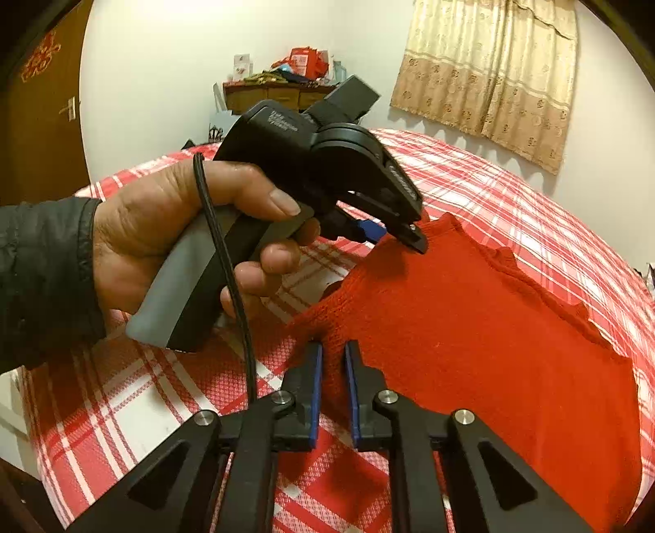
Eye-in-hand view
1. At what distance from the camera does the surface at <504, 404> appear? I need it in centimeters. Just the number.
11.4
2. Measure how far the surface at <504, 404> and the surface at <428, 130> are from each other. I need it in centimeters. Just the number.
217.9
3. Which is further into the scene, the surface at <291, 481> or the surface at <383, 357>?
surface at <383, 357>
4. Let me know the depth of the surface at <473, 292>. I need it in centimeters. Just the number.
18.2
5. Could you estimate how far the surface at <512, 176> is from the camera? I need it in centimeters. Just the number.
82.9
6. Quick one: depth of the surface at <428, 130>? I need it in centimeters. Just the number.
169.1
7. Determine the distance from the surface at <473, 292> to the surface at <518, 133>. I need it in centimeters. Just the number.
188.0
